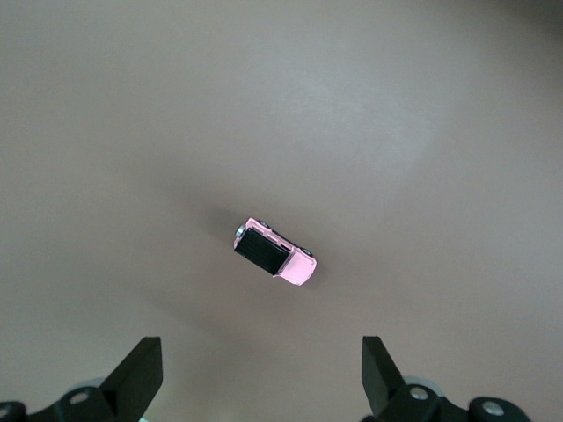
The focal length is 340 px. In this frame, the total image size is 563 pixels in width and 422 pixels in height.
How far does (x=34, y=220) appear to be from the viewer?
1.794ft

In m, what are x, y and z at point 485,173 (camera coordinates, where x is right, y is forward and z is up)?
(0.301, 0.507, 0.062)

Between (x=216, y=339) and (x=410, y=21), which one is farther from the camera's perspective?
(x=216, y=339)

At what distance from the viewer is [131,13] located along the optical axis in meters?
0.48

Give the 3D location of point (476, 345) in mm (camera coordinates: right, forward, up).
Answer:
(319, 561, -218)

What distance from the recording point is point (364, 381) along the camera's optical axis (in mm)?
149

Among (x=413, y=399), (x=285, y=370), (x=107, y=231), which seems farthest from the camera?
(x=285, y=370)

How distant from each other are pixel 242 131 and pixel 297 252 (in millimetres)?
198

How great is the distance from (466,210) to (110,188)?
553 mm

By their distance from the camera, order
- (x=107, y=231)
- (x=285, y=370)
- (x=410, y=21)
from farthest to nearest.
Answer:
(x=285, y=370) → (x=107, y=231) → (x=410, y=21)

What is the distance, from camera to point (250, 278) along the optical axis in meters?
0.55

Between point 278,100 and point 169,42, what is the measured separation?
0.581ft

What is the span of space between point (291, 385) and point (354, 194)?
1.133 ft

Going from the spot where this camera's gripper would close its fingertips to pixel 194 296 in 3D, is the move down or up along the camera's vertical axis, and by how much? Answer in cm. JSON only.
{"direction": "down", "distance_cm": 7.3}

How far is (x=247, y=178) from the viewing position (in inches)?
20.52

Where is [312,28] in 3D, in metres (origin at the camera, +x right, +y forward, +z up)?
(0.040, 0.477, 0.262)

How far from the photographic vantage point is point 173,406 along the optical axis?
60.3 centimetres

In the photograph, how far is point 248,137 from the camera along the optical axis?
51.0cm

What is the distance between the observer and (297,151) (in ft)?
1.68

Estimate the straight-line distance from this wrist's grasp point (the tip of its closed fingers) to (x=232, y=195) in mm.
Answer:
381

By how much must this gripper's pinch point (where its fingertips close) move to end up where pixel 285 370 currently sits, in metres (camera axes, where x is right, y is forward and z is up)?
(0.012, 0.417, -0.205)

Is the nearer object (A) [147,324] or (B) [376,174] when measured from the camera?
(B) [376,174]

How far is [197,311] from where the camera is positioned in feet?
1.86

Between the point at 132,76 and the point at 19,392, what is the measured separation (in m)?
0.59

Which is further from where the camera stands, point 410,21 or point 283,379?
point 283,379

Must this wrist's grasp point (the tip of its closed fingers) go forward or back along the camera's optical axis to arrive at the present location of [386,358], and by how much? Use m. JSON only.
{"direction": "back", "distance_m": 0.038}

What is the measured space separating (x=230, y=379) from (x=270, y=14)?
1.914ft
